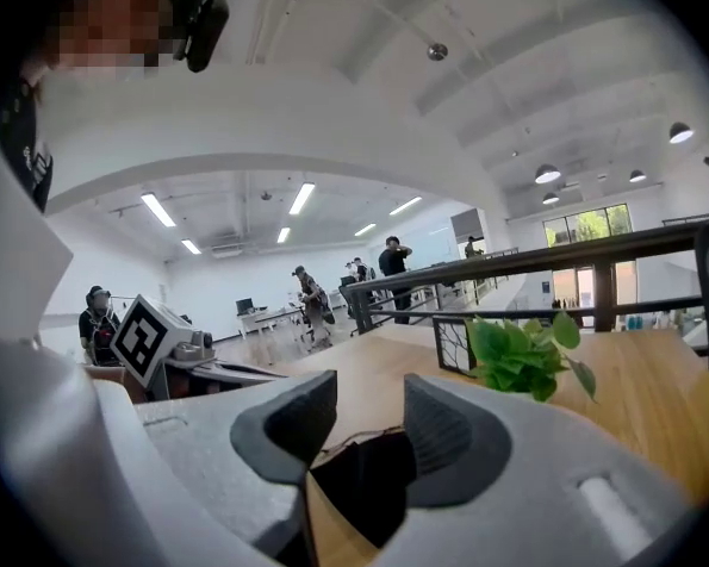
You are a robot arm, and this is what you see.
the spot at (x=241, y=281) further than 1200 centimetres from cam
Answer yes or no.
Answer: No
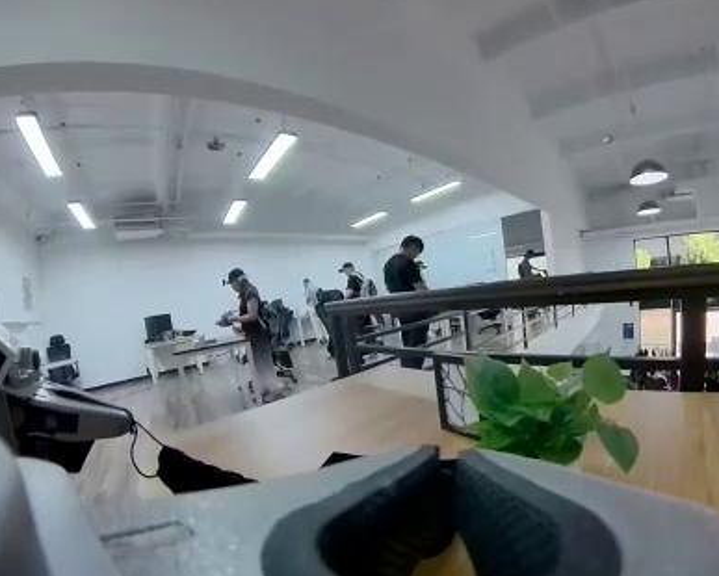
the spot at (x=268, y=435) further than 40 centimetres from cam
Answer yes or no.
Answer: Yes
